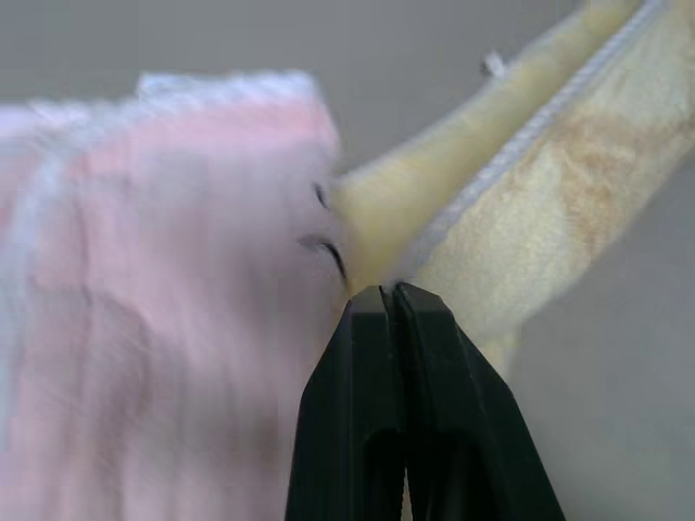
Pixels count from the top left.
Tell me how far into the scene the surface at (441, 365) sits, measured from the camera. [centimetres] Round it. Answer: 7
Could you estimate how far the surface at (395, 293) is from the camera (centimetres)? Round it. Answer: 9
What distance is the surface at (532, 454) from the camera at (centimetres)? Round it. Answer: 6
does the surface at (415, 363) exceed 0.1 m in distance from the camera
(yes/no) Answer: no
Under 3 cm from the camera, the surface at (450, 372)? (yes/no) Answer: no
